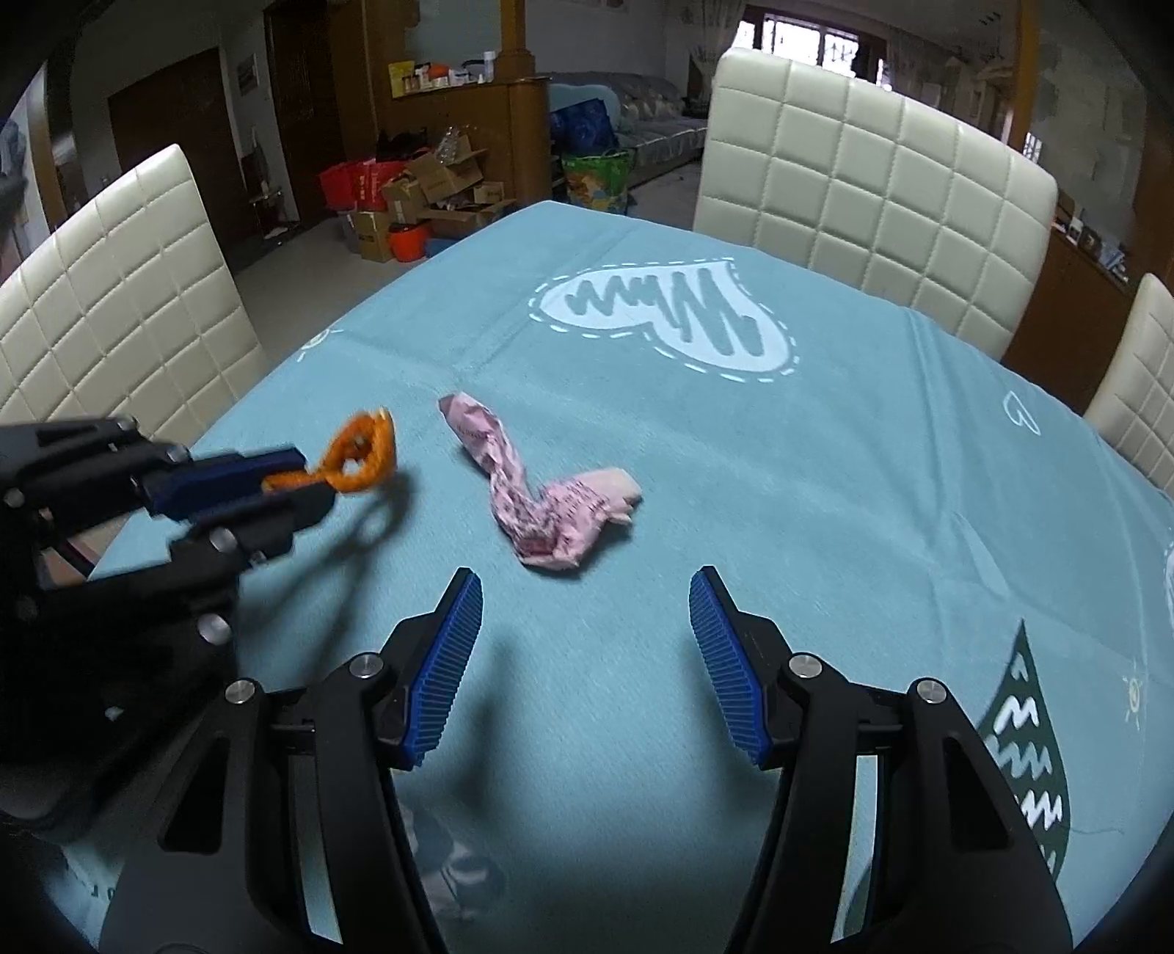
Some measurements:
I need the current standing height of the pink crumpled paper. about 0.028 metres
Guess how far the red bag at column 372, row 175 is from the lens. about 1.683 metres
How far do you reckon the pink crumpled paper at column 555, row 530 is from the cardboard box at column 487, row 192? about 2.144 metres
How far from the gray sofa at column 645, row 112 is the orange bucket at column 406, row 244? about 2.949 metres
